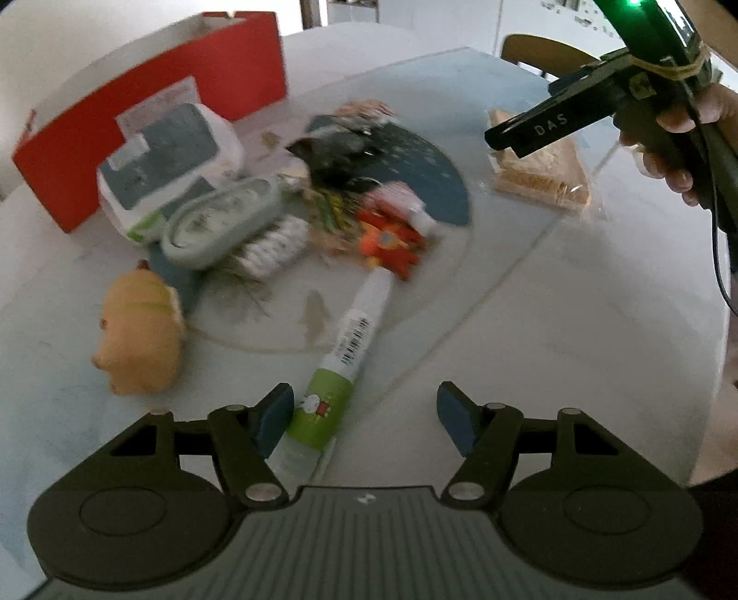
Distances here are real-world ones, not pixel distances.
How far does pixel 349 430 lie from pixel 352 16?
10.119ft

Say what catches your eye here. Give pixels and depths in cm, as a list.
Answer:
- green case (221, 221): 18.8 cm
- tissue pack (170, 161): 21.4 cm
- red box (152, 107): 22.8 cm
- orange toy (392, 244): 19.7 cm
- bread (539, 179): 23.0 cm
- yellow pig toy (138, 332): 14.0 cm

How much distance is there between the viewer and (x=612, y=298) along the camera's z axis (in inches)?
7.62

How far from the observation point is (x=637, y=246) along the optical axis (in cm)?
21.8

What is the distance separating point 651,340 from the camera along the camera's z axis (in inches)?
6.94

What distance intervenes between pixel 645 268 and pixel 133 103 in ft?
1.472

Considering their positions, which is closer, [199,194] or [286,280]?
[286,280]

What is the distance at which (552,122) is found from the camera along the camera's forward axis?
0.153 m

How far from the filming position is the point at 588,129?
0.312 meters

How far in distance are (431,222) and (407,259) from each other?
0.029m

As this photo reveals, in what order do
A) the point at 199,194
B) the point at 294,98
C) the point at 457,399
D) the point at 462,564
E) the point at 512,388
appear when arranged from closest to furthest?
the point at 462,564 → the point at 457,399 → the point at 512,388 → the point at 199,194 → the point at 294,98

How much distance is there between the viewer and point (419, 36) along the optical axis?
46.6 centimetres

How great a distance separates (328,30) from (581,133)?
48.4 centimetres

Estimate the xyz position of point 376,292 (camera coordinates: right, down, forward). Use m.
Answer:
(0.006, -0.008, 0.185)

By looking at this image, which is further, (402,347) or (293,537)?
(402,347)

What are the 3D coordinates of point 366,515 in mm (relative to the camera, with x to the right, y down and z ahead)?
(0, 37, 54)

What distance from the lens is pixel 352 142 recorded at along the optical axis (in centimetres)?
22.4

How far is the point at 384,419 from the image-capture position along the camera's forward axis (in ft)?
0.534
